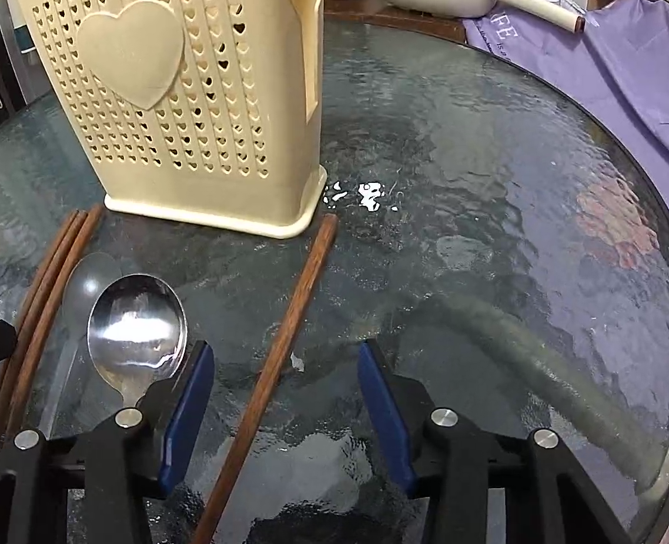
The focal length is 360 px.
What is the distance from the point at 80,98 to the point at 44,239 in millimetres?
103

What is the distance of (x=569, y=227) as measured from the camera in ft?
0.633

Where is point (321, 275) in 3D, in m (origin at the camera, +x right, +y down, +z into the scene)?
(-0.006, 0.002, 0.166)

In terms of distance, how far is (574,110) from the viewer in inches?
12.53

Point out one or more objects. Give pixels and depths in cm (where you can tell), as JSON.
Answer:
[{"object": "cream perforated utensil holder", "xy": [178, 110], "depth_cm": 13.2}, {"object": "metal spoon", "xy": [137, 327], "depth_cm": 12.2}, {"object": "single chopstick", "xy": [297, 297], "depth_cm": 15.1}, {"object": "purple flowered cloth", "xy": [637, 80]}]

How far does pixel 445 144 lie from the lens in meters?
0.243

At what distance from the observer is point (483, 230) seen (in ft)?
0.616

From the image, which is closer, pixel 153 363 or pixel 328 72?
pixel 153 363

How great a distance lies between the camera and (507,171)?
226 mm

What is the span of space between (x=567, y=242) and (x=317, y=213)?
0.151m

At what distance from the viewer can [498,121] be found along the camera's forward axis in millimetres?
275

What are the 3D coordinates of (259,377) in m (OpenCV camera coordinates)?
(-0.027, 0.040, 0.130)

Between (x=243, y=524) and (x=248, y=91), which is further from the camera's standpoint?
(x=248, y=91)

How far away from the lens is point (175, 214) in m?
0.182

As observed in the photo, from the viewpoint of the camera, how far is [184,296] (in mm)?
155

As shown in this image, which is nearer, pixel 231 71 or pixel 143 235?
pixel 231 71

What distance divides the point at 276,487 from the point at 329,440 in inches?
1.00

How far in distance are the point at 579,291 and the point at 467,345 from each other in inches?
3.19
